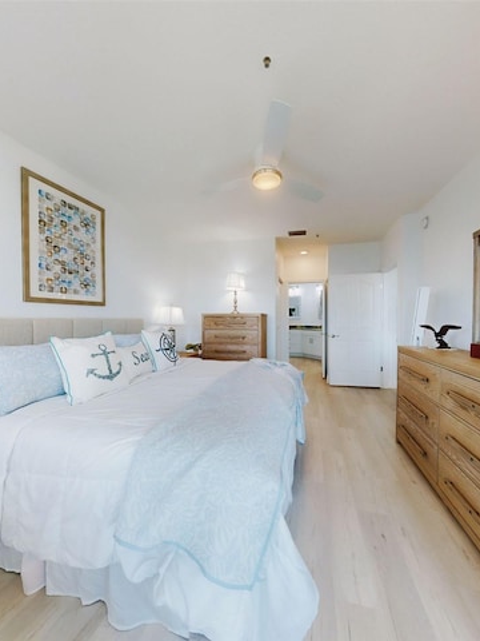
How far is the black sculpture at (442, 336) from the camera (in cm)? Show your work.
Endpoints: (419, 326), (461, 326)
Real size: about 35.1 cm
Size in pixels = 461 - 419 = 42 px
Focal length: about 280 px
Distance = focal length * real size / size in pixels = 280 * 35.1 / 42 = 234.0 cm
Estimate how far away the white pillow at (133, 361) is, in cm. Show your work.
Endpoints: (118, 340), (133, 380)
Real size: about 33.0 cm
Size in pixels = sqrt((133 - 118)^2 + (380 - 340)^2) = 43 px
Distance = focal length * real size / size in pixels = 280 * 33.0 / 43 = 214.9 cm
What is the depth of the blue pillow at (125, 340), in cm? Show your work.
Endpoints: (114, 340), (141, 340)
Real size: about 23.6 cm
Size in pixels = 141 - 114 = 27 px
Distance = focal length * real size / size in pixels = 280 * 23.6 / 27 = 244.7 cm
